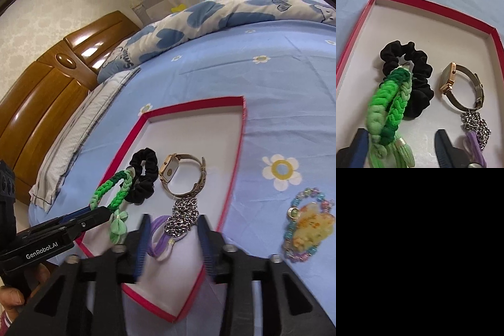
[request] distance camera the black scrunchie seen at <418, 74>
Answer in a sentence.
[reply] The z-distance from the camera to the black scrunchie seen at <418, 74> is 197 millimetres.
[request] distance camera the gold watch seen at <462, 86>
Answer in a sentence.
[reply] The z-distance from the camera to the gold watch seen at <462, 86> is 228 millimetres.
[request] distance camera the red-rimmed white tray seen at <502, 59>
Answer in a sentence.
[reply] The z-distance from the camera to the red-rimmed white tray seen at <502, 59> is 254 millimetres.
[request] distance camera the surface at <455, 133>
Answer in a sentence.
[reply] The z-distance from the camera to the surface at <455, 133> is 190 millimetres.
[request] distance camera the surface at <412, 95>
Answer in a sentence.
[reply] The z-distance from the camera to the surface at <412, 95> is 179 millimetres.
